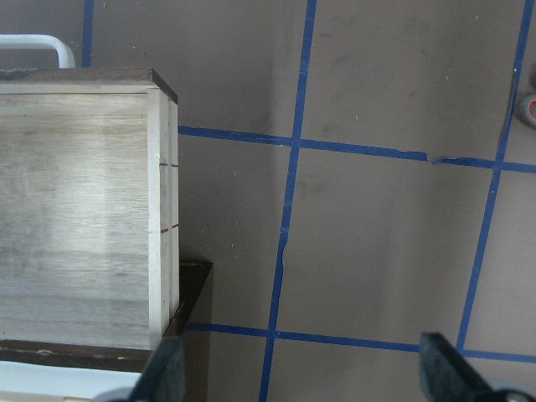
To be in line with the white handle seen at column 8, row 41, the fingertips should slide 214 millimetres to the left.
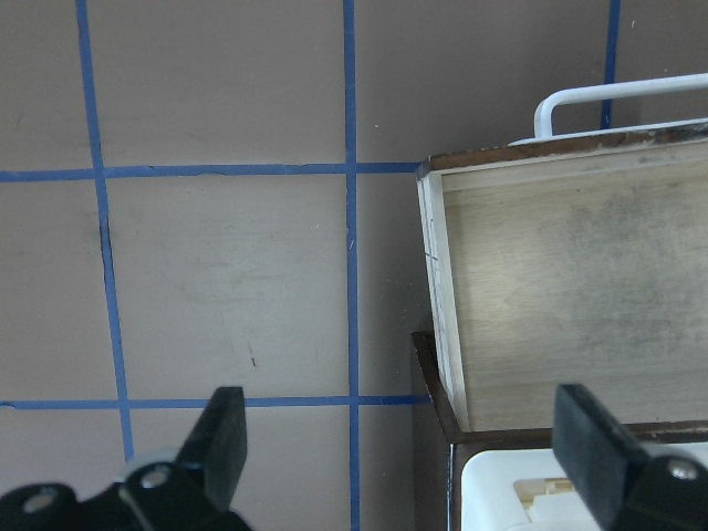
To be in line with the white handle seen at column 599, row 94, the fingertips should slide 141 millimetres to the right.
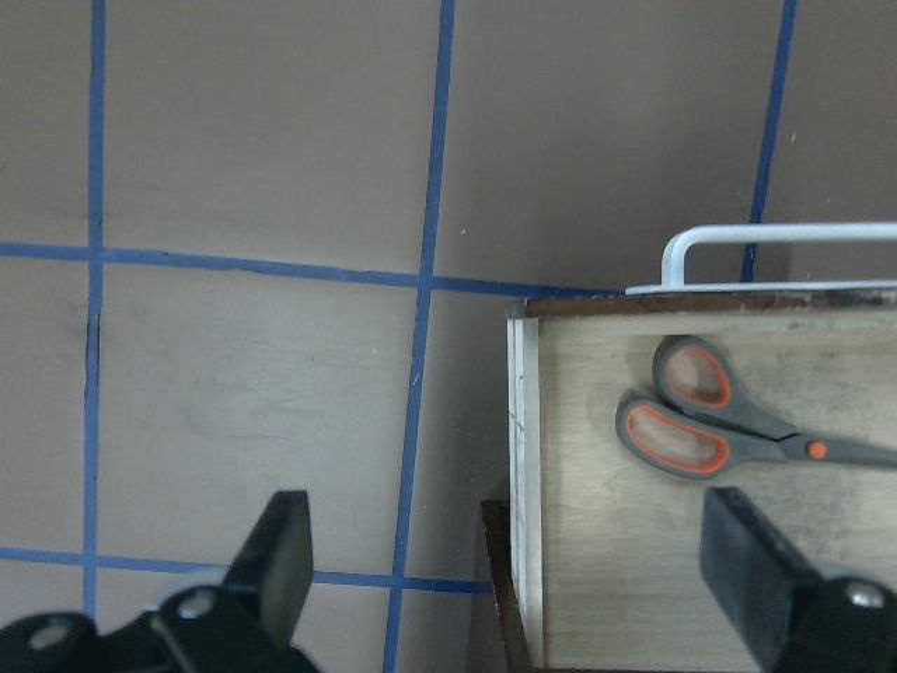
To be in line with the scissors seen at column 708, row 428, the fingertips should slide 126 millimetres to the right.
